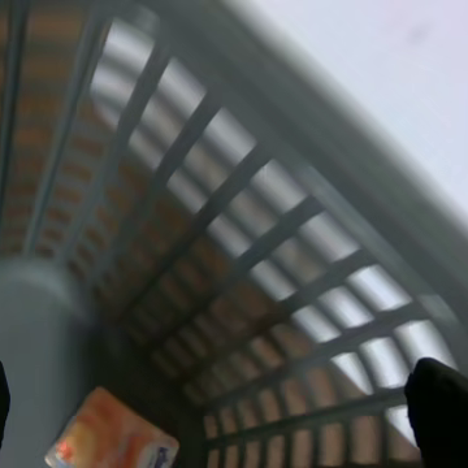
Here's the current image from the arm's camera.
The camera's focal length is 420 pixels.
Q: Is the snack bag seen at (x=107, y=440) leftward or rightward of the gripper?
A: Left
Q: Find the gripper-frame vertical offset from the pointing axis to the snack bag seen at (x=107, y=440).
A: Down: 17.4cm
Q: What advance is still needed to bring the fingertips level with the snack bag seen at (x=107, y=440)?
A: Approximately 12.0cm
